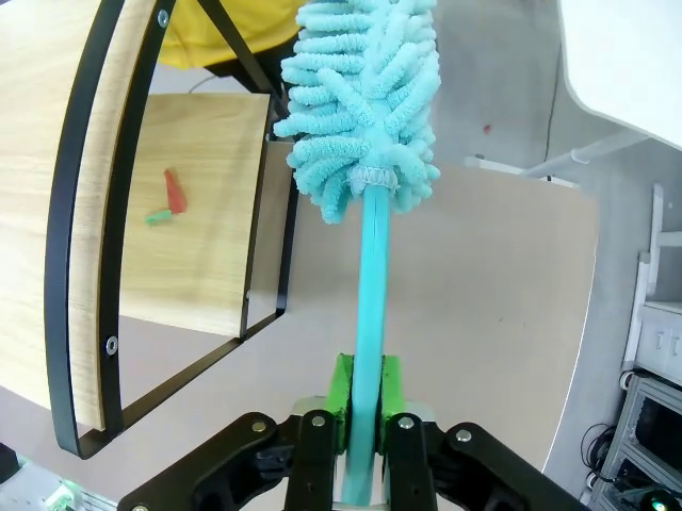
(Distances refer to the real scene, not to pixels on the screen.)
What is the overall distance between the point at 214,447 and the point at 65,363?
0.06m

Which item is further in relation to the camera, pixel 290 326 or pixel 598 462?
pixel 598 462

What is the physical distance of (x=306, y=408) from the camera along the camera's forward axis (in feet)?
0.40

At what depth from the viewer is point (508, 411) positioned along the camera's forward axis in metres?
0.45

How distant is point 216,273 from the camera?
0.975ft

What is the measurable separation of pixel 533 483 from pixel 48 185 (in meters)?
0.19

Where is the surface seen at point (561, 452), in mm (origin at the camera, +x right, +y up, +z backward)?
(942, -803, -1308)

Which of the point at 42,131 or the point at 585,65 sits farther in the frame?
the point at 585,65

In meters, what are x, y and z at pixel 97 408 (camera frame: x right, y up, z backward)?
(-0.091, -0.054, -0.118)

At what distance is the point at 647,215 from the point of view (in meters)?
1.25

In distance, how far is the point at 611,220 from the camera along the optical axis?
1.27 metres

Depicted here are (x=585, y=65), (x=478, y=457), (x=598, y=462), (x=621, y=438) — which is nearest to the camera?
(x=478, y=457)

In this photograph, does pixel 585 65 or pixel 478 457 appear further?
pixel 585 65

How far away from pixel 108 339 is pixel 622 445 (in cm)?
174.2

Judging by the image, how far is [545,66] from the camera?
124.7 cm

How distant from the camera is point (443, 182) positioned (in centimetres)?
44.2

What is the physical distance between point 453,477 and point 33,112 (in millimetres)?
208

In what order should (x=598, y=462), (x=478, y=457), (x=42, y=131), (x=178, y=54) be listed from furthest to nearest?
(x=598, y=462)
(x=178, y=54)
(x=42, y=131)
(x=478, y=457)

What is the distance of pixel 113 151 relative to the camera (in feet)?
0.38

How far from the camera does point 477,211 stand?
0.44m

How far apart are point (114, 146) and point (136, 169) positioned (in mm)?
211

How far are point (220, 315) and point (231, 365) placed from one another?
7.65 inches

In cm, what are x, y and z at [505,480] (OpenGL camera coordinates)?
(4.4, -5.8, -8.5)
